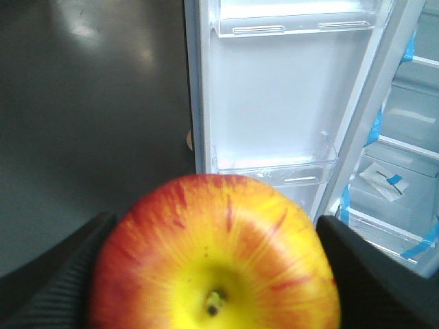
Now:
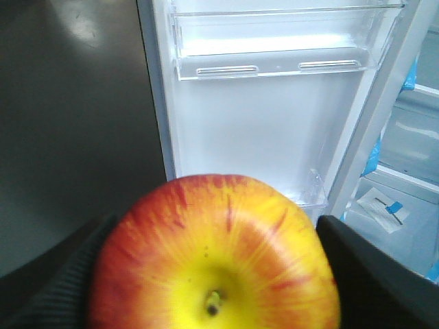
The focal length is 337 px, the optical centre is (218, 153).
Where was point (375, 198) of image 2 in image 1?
[376, 171]
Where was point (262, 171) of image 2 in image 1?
[279, 133]
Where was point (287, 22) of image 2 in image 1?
out of view
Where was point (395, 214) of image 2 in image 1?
[395, 185]
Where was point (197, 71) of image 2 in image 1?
[233, 30]
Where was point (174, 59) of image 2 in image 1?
[211, 22]
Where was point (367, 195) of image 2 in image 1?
[368, 169]
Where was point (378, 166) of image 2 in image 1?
[380, 136]
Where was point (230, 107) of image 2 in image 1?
[255, 69]
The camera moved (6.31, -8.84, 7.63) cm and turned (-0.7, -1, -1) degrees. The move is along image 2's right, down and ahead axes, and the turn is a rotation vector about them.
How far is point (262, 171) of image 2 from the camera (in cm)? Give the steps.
Match in image 1: (279, 133)
Lens distortion: small
Without the rotation = (279, 133) rotated by (0.7, 1, 1) degrees = (286, 130)
Shift in y = 130 - 171 = -41 px
Pixels from centre = 130 - 153 = -23 px
Depth = (focal length * move down - pixels from centre * move ahead) / shift = (337 * (-8.84) - (-23) * 7.63) / (-41) = (-2979.08 - (-175.49)) / (-41) = -2803.59 / (-41) = 68.4 cm
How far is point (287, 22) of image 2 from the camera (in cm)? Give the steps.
Match in image 1: out of view, so can't triangulate
Estimated depth ≈ 46.0 cm
